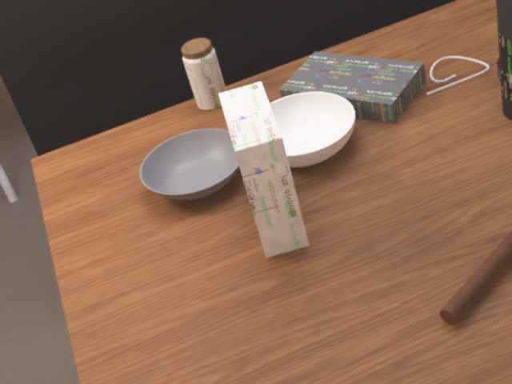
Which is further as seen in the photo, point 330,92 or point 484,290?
point 330,92

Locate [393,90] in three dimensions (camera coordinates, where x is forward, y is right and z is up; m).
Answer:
(1.480, 0.238, 0.175)

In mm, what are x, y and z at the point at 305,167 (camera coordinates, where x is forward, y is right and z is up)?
(1434, 83, 41)

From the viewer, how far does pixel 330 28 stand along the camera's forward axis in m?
2.01

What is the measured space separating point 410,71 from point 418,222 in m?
0.36

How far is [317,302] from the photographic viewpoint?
1.18 metres

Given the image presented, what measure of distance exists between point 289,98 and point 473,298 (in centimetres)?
55.9

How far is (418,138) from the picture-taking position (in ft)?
4.69

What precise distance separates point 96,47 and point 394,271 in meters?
0.95

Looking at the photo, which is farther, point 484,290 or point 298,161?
point 298,161

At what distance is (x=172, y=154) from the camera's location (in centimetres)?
150.9

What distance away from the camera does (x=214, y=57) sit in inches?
62.60

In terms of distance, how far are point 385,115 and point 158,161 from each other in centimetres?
40.2

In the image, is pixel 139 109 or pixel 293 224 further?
pixel 139 109

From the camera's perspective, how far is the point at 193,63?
1.58m

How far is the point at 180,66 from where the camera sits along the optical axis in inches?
76.22

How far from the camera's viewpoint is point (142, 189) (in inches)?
58.68

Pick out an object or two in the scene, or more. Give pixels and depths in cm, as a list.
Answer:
- box (361, 83): 152.1 cm
